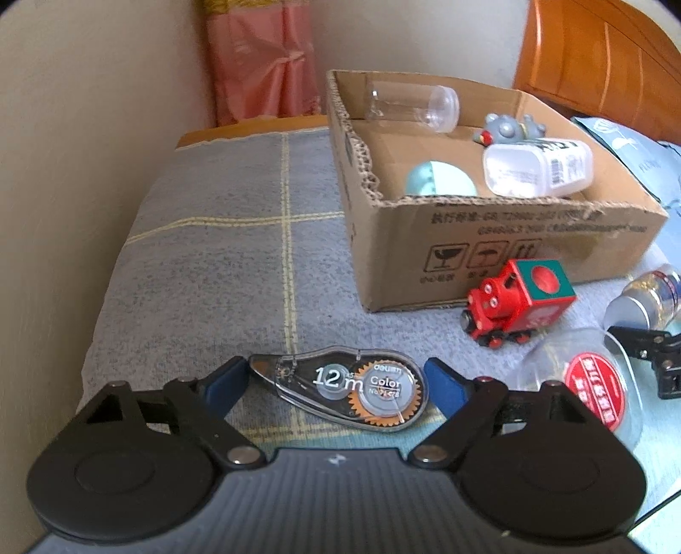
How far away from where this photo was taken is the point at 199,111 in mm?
516

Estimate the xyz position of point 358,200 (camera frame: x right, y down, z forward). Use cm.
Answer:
(0.9, -3.9, 14.0)

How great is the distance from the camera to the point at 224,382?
11.5 centimetres

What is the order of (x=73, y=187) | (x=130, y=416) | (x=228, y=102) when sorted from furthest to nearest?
1. (x=228, y=102)
2. (x=73, y=187)
3. (x=130, y=416)

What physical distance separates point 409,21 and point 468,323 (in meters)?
0.976

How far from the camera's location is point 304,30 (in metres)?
0.506

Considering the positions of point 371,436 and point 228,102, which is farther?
point 228,102

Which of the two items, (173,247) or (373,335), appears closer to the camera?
(373,335)

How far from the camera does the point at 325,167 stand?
10.40 inches

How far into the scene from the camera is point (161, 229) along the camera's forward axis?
0.695 feet

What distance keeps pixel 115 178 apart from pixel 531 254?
0.370 metres

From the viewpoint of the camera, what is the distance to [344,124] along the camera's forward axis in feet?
0.552

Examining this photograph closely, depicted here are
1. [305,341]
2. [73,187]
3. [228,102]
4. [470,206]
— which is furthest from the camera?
[228,102]

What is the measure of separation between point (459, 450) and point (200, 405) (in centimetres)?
6.8

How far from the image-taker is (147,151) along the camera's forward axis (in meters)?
0.329

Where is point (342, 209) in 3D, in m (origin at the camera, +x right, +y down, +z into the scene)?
(0.003, -0.056, 0.228)

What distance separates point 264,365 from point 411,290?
0.265 ft

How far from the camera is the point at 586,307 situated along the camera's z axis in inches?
6.98

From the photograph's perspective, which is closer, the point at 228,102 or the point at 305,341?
the point at 305,341

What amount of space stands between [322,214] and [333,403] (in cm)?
14.0

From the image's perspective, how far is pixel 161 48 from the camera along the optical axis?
31.1cm

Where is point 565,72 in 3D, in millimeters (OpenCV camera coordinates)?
(710, -668, 621)

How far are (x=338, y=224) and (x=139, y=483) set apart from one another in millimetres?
196
